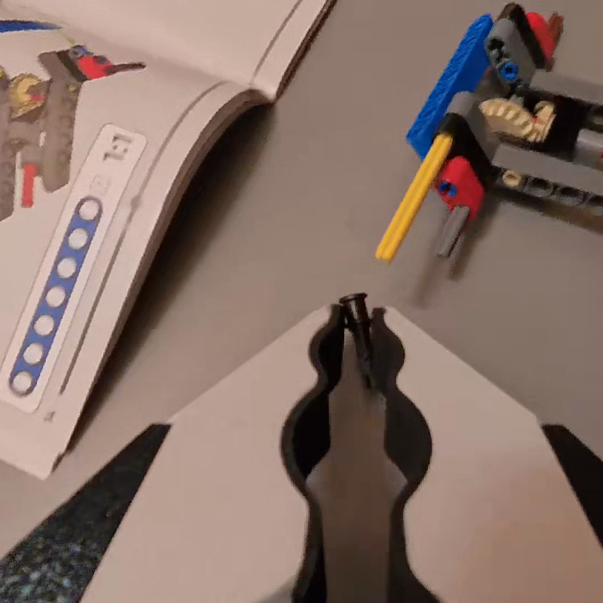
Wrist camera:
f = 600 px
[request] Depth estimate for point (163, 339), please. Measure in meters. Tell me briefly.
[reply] Point (163, 339) appears at a camera distance of 0.169 meters.
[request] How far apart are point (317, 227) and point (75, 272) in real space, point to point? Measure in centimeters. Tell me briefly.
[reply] distance from point (317, 227) to point (75, 272) is roughly 6.7 centimeters
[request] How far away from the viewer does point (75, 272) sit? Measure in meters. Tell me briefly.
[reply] Point (75, 272) is at a depth of 0.164 meters.
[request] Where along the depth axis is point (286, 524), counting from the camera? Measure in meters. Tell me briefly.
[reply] Measured from the camera, point (286, 524) is 0.076 meters away.
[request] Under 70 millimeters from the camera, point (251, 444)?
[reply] no
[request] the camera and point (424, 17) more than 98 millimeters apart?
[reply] yes
